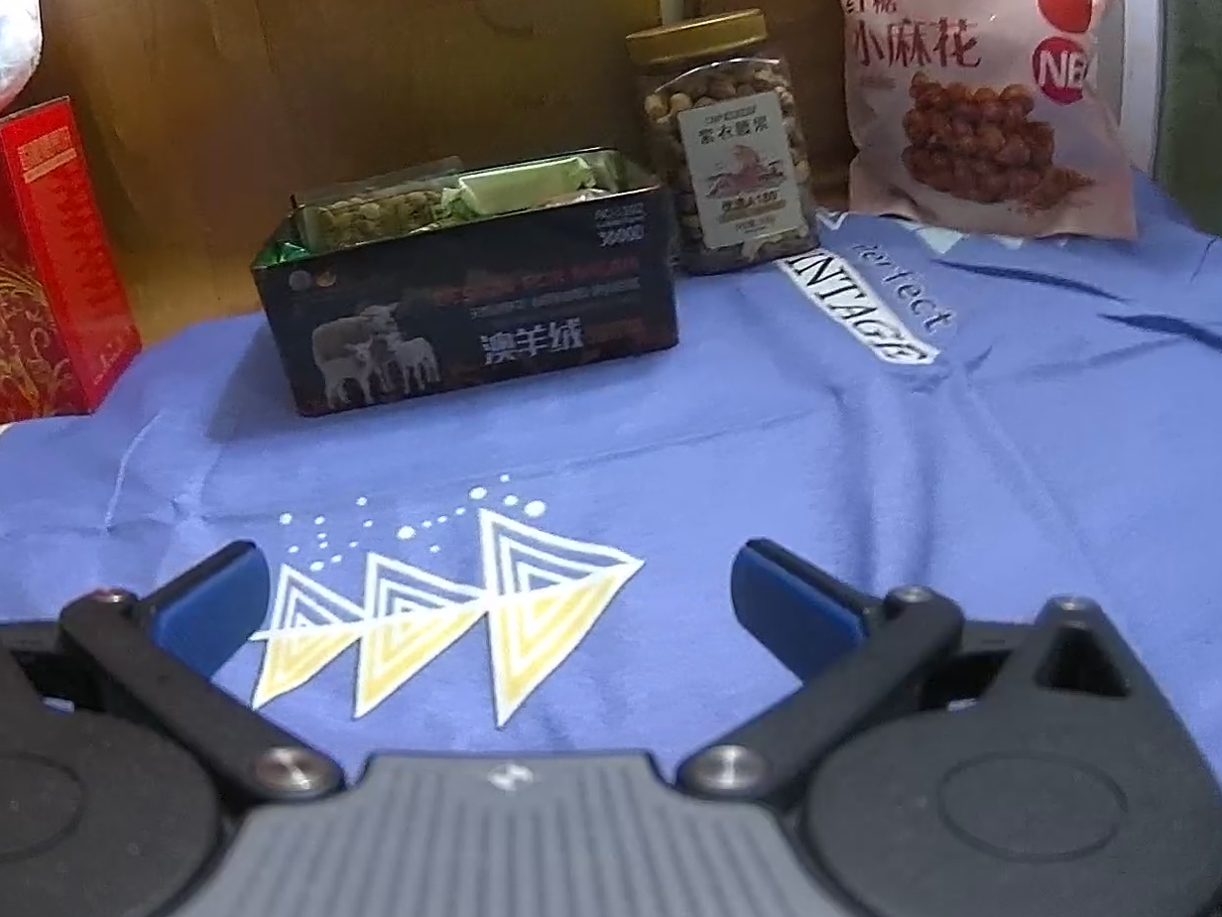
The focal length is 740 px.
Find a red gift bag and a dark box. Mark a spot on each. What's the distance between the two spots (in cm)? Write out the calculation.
Red gift bag: pixel (8, 327), depth ≈ 39.2 cm
Dark box: pixel (565, 282), depth ≈ 35.5 cm
Difference in the image plane ≈ 34.7 cm
Depth difference = 39.2 − 35.5 = 3.7 cm
Distance = √(difference in the image plane² + depth difference²) = √(34.7² + 3.7²) = 34.9 cm
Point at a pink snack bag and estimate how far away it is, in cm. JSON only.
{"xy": [973, 9], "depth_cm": 35.3}
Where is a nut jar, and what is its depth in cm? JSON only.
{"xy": [725, 139], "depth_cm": 40.9}
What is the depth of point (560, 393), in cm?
35.4
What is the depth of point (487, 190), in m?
0.399
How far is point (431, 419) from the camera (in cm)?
35.3
